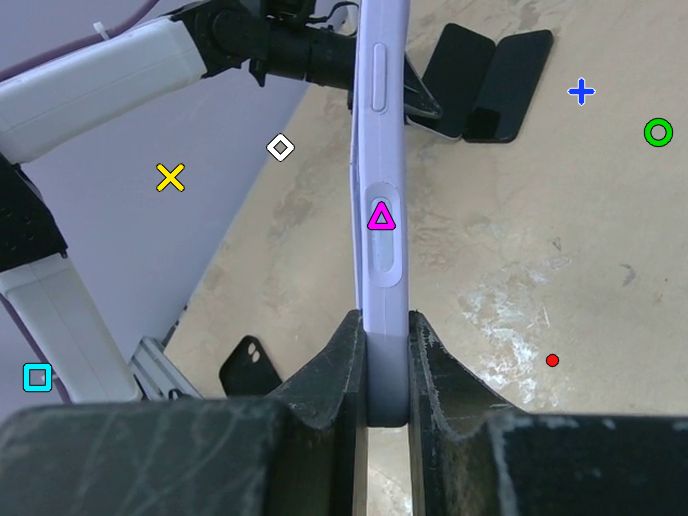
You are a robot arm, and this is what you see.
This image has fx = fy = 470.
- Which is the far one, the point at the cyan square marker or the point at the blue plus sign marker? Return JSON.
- {"result": "point at the cyan square marker"}
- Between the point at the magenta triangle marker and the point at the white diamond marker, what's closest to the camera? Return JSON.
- {"result": "point at the magenta triangle marker"}
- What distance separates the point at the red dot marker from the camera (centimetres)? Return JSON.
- {"result_cm": 37.5}
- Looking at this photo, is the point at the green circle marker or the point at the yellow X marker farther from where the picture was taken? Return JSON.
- {"result": "point at the yellow X marker"}
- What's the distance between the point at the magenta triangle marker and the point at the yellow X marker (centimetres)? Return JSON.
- {"result_cm": 76.1}
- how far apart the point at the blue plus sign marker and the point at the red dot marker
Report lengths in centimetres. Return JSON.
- {"result_cm": 28.2}
